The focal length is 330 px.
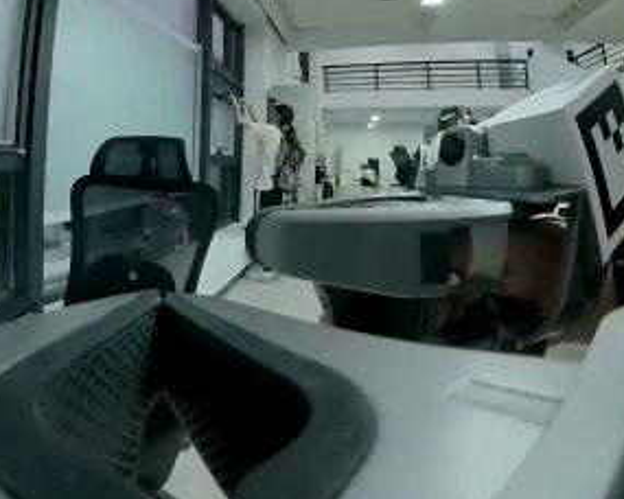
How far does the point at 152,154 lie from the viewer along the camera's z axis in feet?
3.095

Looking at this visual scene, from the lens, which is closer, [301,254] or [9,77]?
[301,254]

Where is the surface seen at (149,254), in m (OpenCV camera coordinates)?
(-0.480, 0.039, 0.958)

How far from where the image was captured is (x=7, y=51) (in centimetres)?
68.5

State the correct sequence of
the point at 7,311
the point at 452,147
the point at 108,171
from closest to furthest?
the point at 452,147
the point at 7,311
the point at 108,171

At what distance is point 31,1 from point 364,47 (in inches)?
161.55

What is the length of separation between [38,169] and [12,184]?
14.1 cm

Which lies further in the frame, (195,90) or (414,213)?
(195,90)

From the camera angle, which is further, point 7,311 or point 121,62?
point 121,62

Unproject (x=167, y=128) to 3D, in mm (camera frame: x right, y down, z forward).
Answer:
(-932, -797, 1981)

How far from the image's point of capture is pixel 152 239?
95.9 centimetres

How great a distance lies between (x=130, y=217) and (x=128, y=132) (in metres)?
0.924

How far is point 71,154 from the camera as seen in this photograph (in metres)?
1.165

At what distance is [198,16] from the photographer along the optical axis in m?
2.185

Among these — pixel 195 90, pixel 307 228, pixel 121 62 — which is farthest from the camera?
pixel 195 90

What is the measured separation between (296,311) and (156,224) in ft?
5.761

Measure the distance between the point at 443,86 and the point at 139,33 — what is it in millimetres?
4608

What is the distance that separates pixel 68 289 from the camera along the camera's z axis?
0.915 metres

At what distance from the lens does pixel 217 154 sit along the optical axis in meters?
2.875

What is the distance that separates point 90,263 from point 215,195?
471 millimetres

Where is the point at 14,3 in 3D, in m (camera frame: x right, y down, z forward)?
(-1.033, -0.876, 0.630)

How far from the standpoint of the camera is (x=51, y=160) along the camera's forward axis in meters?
1.056

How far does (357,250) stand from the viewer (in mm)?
132
